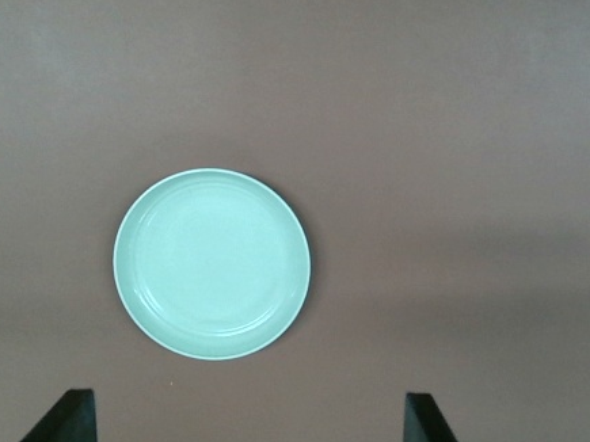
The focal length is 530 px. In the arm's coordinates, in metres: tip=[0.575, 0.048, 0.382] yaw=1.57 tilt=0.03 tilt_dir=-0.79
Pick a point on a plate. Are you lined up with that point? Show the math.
Plate: at (212, 252)
Spot straight below the gripper: (283, 222)
Offset right in the picture ~ -0.074 m
Offset up in the picture ~ -0.033 m
Picture right, in the arm's axes = (cos(yaw), sin(yaw)) = (cos(1.57), sin(1.57)) = (0.001, 1.000)
Picture up, in the arm's axes = (-sin(yaw), cos(yaw)) = (-1.000, 0.001)
Move = offset right * picture right + offset up * picture up = -0.074 * (0.001, 1.000) + (-0.033) * (-1.000, 0.001) = (0.033, -0.074) m
New position = tip + move = (0.575, 0.048) + (0.033, -0.074) = (0.608, -0.026) m
Length of the move = sqrt(0.033**2 + (-0.074)**2) = 0.081 m
Lined up (within 0.02 m)? 0.081 >= 0.02, so no
